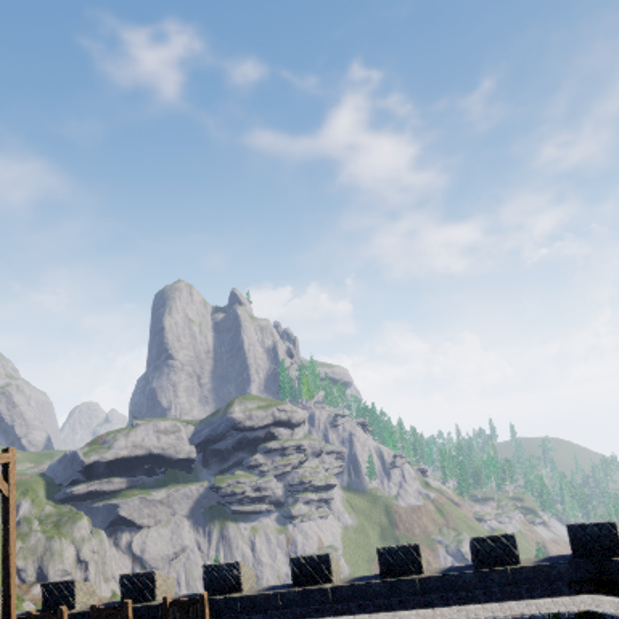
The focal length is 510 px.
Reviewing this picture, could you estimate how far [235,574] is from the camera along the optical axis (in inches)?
632

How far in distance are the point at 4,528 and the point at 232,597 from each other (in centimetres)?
815

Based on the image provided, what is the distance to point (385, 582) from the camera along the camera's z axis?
48.4 ft

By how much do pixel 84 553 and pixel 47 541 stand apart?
583 cm

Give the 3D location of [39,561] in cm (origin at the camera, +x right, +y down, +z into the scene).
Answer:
(-3964, 3789, 7512)

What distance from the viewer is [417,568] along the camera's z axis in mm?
14871

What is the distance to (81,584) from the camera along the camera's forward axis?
17507 millimetres

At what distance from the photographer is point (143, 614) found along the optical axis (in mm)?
16147

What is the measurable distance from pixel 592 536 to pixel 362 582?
687 centimetres

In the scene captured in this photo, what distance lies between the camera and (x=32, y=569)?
74140 mm

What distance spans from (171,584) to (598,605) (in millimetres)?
13591

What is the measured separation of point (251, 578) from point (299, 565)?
213 centimetres

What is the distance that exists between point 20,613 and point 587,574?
18.8 m

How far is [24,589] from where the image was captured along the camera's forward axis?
7155 cm

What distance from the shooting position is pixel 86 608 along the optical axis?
17.0 meters

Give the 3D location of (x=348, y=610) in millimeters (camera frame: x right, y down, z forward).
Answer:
(1215, 9206, 14785)

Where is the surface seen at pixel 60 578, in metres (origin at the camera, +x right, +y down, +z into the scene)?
(-35.93, 39.56, 73.46)

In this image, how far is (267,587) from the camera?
52.8 ft
